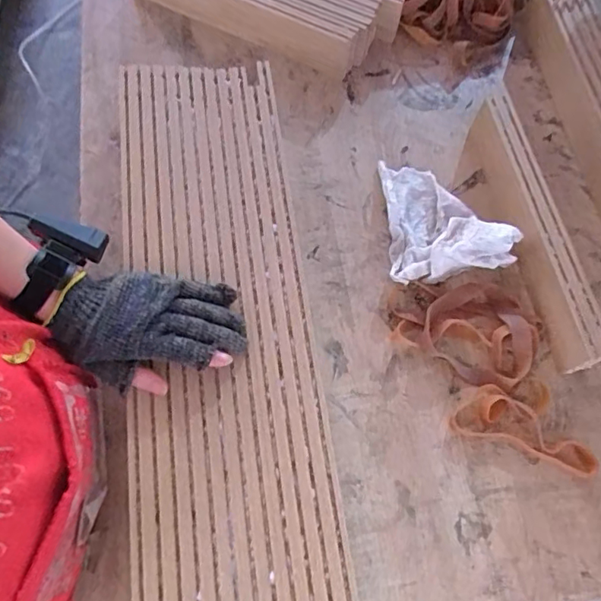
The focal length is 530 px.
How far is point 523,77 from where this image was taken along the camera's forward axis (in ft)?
2.573

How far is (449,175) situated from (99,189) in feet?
1.472

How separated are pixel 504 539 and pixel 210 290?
0.387 m

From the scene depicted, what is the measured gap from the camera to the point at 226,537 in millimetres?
462

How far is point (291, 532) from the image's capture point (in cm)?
46.7

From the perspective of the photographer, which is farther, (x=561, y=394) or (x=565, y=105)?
(x=565, y=105)

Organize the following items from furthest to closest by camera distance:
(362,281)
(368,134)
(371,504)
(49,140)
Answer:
(49,140), (368,134), (362,281), (371,504)

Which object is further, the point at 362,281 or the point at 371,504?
the point at 362,281

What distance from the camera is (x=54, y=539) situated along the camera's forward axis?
383 mm

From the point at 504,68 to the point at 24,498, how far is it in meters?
0.793

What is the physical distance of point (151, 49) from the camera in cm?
76.0

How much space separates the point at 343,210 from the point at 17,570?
49.6 cm

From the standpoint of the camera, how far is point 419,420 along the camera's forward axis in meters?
0.572

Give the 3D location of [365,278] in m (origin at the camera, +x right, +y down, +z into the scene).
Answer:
(0.078, -0.026, 0.635)

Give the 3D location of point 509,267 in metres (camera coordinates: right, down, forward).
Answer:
(0.252, -0.040, 0.640)

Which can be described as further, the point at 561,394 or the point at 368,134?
the point at 368,134

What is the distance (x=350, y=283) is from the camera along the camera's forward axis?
0.634 m

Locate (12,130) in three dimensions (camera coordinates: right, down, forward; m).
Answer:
(-0.914, -0.540, 1.684)

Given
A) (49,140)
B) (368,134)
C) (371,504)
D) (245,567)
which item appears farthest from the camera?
(49,140)

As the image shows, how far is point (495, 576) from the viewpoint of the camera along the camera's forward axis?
0.520 metres

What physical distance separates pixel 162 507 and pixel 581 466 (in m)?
0.422

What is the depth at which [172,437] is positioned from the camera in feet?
1.613

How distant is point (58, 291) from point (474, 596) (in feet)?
1.607
